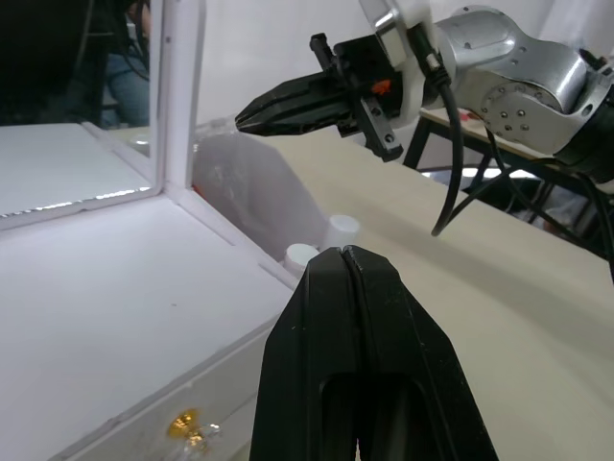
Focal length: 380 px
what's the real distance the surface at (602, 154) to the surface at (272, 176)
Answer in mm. 235 millimetres
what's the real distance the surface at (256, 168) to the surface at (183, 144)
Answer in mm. 112 millimetres
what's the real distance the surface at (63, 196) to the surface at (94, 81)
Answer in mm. 781 millimetres
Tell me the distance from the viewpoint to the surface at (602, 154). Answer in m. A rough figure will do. 0.25 metres
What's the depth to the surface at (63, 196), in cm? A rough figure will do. 22 centimetres
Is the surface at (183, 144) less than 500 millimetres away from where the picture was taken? yes
